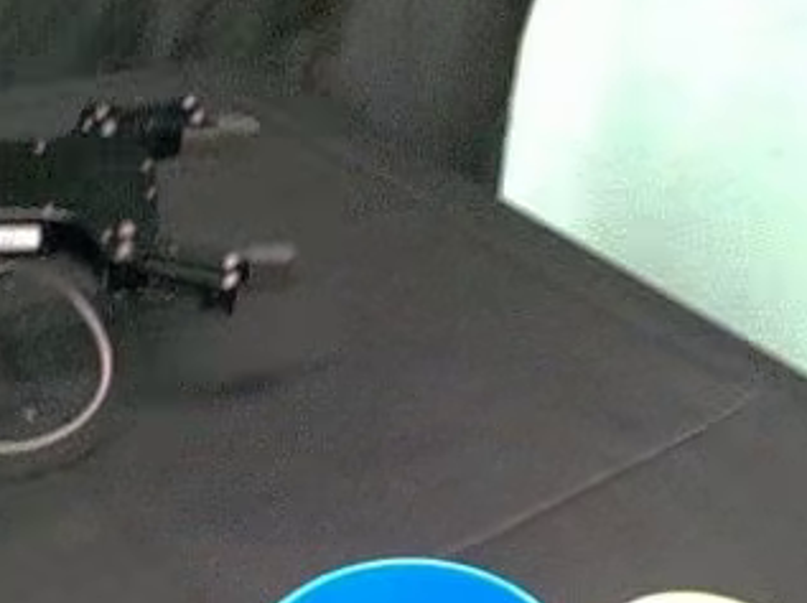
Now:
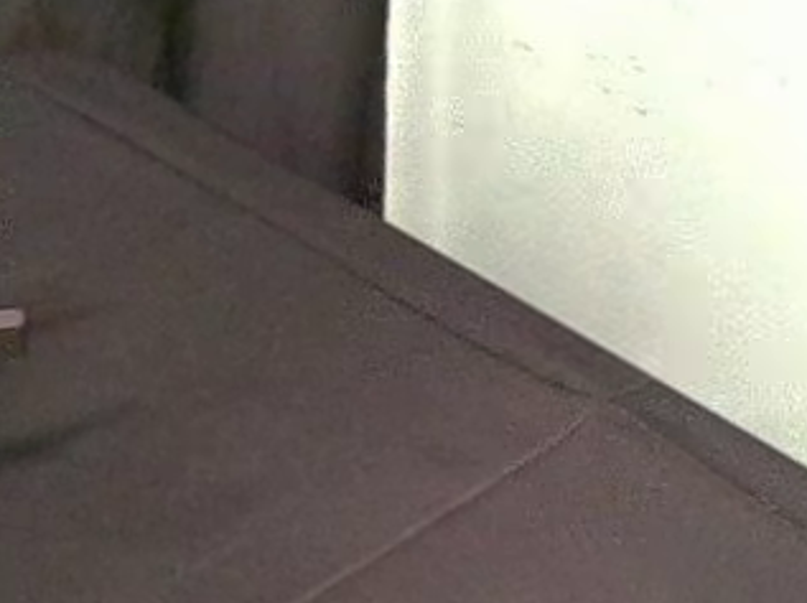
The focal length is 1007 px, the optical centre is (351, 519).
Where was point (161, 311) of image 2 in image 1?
[356, 282]
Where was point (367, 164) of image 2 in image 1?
[497, 186]
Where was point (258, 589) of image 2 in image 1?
[466, 512]
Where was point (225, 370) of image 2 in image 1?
[418, 335]
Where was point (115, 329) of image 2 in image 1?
[317, 293]
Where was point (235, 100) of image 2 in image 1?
[385, 116]
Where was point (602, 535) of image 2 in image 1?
[767, 496]
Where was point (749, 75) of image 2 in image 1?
out of view
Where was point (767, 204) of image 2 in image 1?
out of view
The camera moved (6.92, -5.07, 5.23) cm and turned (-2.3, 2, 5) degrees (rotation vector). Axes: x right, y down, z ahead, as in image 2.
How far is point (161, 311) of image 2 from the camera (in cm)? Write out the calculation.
Same point in image 1: (356, 282)
Lens distortion: small
Corrected for the turn = (356, 282) rotated by (2.3, -2, -5) degrees = (298, 241)
Parallax in x = 298 - 161 = 137 px
Pixels from centre = 298 - 351 = -53 px
Depth = (focal length * move right - pixels from centre * move ahead) / parallax = (1007 * 6.92 - (-53) * 5.23) / 137 = (6968.44 - (-277.19)) / 137 = 7245.63 / 137 = 52.9 cm
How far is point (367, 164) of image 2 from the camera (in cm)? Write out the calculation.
Same point in image 1: (497, 186)
Lens distortion: small
Corrected for the turn = (497, 186) rotated by (2.3, -2, -5) degrees = (432, 132)
Parallax in x = 432 - 367 = 65 px
Pixels from centre = 432 - 351 = 81 px
Depth = (focal length * move right - pixels from centre * move ahead) / parallax = (1007 * 6.92 - 81 * 5.23) / 65 = (6968.44 - 423.63) / 65 = 6544.81 / 65 = 100.7 cm
